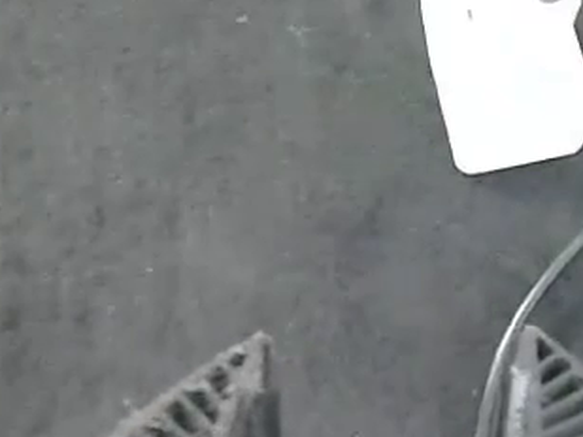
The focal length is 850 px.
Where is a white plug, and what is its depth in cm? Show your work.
Position in the image: (508, 66)
Edges: (431, 59), (576, 36)
Size in pixels = sqrt((576 - 431)^2 + (59 - 36)^2) = 147 px
Actual size: about 3.3 cm
Distance from the camera = focal length * actual size / size in pixels = 850 * 3.3 / 147 = 19.1 cm
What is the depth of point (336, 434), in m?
0.177
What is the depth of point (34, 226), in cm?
20.1
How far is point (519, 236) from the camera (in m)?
0.185
